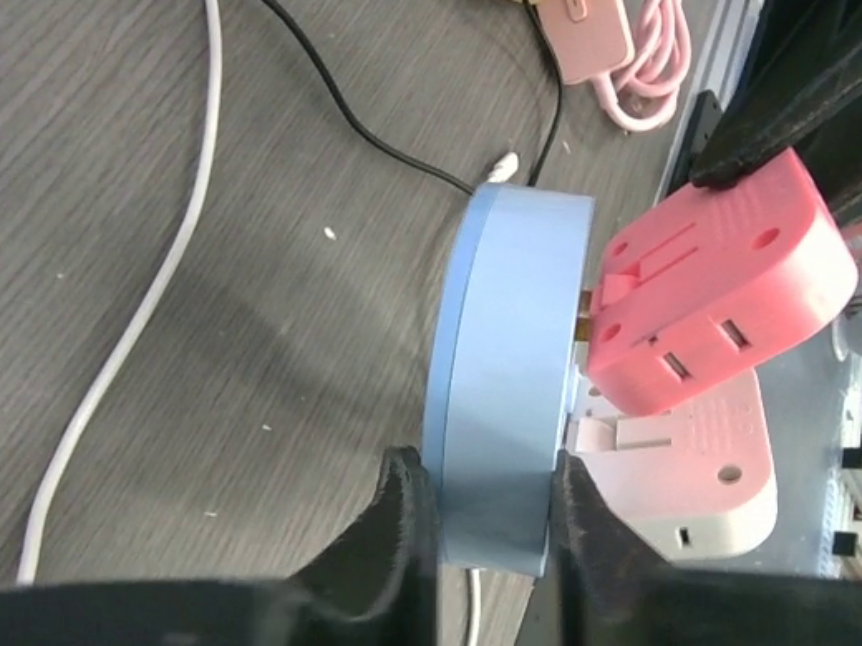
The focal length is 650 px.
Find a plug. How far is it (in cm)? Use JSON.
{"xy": [720, 280], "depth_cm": 12.0}
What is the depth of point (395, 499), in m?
0.110
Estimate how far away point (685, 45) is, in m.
0.404
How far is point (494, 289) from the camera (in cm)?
12.7
